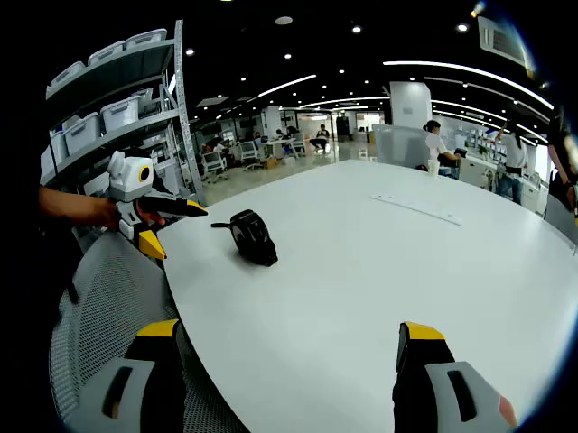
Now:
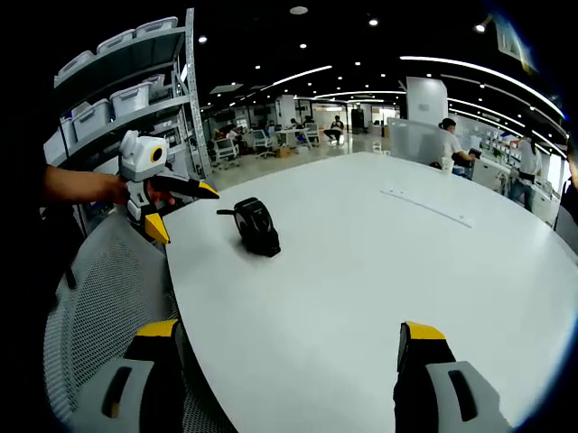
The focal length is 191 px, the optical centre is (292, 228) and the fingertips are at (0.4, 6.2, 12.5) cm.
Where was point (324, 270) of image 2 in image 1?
[321, 275]
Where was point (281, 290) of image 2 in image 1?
[281, 296]
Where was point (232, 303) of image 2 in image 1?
[234, 312]
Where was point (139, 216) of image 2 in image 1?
[132, 235]
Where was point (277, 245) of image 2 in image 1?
[275, 255]
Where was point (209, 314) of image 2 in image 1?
[213, 323]
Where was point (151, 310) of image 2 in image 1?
[153, 319]
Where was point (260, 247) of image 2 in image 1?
[258, 257]
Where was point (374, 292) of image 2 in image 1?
[370, 295]
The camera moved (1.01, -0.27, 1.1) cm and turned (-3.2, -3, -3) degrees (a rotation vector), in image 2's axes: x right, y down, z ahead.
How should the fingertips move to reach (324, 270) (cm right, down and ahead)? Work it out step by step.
Match in image 1: (321, 275)
Lens distortion: small
With the camera's turn undone = (321, 275) rotated by (3.2, 3, 3) degrees = (329, 266)
Disparity in x = 329 - 324 = 5 px, too small to triangulate
Depth ≈ 27.9 cm
Right of the camera = (x - centre x) × depth / focal length = (324 - 292) × 27.9 / 191 = 4.7 cm
Down from the camera = (y - centre y) × depth / focal length = (270 - 228) × 27.9 / 191 = 6.1 cm
From the fingertips = (right, down, depth) - fingertips = (4.7, 6.1, 27.9) - (0.4, 6.2, 12.5) = (4.3, -0.1, 15.4) cm
Is that point where the fingertips would close? no
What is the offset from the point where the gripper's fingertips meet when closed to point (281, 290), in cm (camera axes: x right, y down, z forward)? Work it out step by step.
Match in image 1: (281, 296)
Lens distortion: small
With the camera's turn undone = (281, 296) rotated by (3.2, 3, 3) degrees = (288, 284)
Disparity in x = 288 - 281 = 7 px, too small to triangulate
Depth ≈ 25.4 cm
Right of the camera ≈ -1.5 cm
Down from the camera ≈ 8.4 cm
From the fingertips = (right, down, depth) - fingertips = (-1.5, 8.4, 25.4) - (0.4, 6.2, 12.5) = (-1.9, 2.2, 12.9) cm
Is that point where the fingertips would close? no
